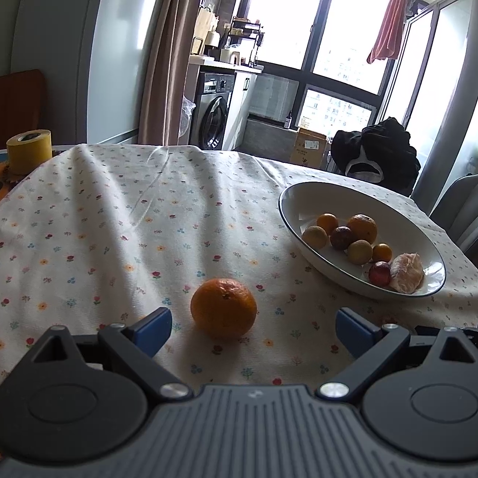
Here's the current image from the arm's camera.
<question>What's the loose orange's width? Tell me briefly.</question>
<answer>Looks like 44 mm.</answer>
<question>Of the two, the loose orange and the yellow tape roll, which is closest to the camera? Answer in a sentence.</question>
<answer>Pretty sure it's the loose orange.</answer>
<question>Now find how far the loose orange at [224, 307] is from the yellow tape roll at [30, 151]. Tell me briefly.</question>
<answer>Looks like 378 mm.</answer>
